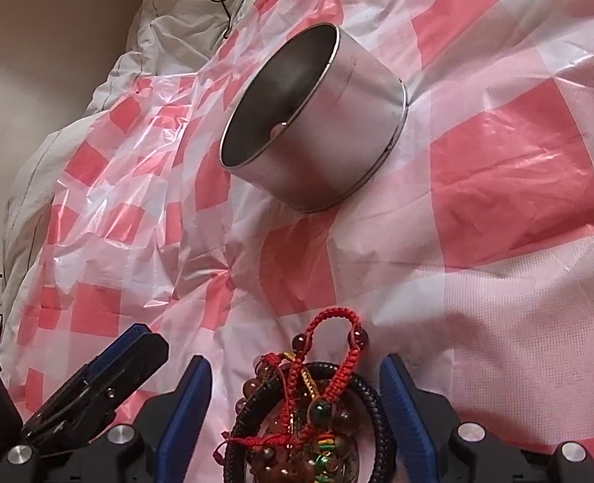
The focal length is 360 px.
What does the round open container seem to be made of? Grey metal, probably tin
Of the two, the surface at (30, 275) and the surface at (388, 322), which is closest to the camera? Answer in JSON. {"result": "surface at (388, 322)"}
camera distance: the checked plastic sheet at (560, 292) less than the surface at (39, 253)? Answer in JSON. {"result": true}
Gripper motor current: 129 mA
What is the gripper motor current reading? 129 mA
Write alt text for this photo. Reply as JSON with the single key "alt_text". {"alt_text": "Robot gripper over a pile of bracelets on a red and white checked sheet, with an open metal tin nearby"}
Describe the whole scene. A grey metal tin lies tilted on a red and white checked plastic sheet, with a small round object inside it. Nearer the camera, black and blue gripper fingers are around a pile of beaded and braided bracelets, including a red cord and a black ring. Beige fabric and a plain wall show at the upper left.
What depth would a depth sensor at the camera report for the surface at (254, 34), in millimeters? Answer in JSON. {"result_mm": 442}
